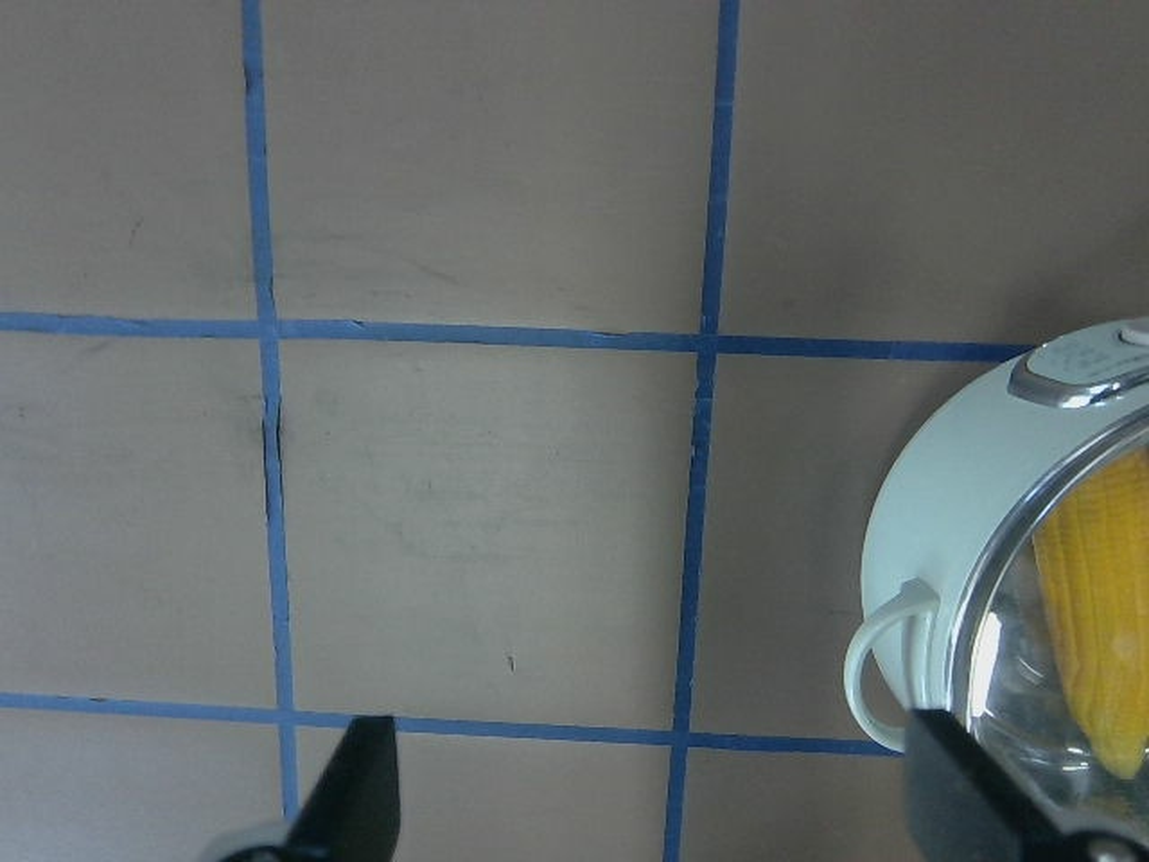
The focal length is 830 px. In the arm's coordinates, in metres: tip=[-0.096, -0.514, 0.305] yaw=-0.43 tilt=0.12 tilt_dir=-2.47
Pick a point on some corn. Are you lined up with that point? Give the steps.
Corn: pixel (1090, 546)
Spot straight below the gripper: (630, 424)
Gap right in the image ≈ 0.204 m
Gap up in the image ≈ -0.040 m
Image right, in the arm's axes = (cos(yaw), sin(yaw)) = (cos(-0.43), sin(-0.43)) = (0.909, -0.417)
Image up, in the arm's axes = (-sin(yaw), cos(yaw)) = (0.417, 0.909)
Move = gap right · image right + gap up · image up = 0.204 · (0.909, -0.417) + (-0.040) · (0.417, 0.909) = (0.169, -0.121) m
New position = tip + move = (-0.096, -0.514) + (0.169, -0.121) = (0.073, -0.635) m
Distance to move = √(0.169² + (-0.121)²) = 0.208 m
Lined up (within 0.02 m)? 0.208 ≥ 0.02, so no
